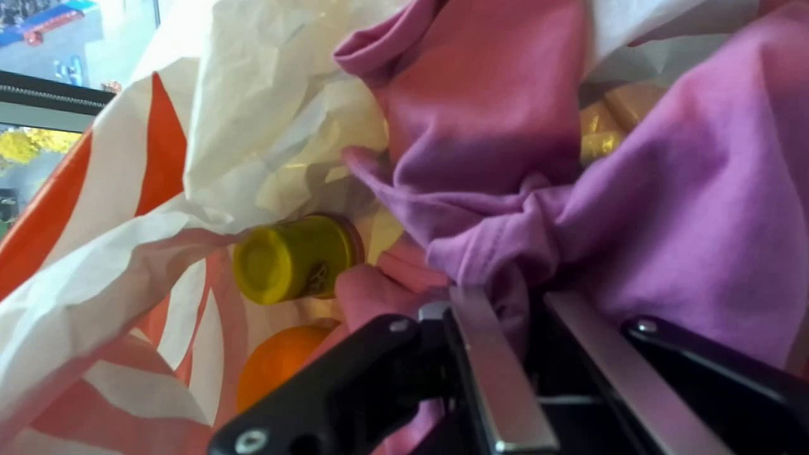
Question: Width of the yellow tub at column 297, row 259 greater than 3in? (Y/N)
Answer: N.

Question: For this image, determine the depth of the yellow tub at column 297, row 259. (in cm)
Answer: 22.1cm or so.

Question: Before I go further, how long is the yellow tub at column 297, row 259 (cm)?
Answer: I'd guess 6.9cm.

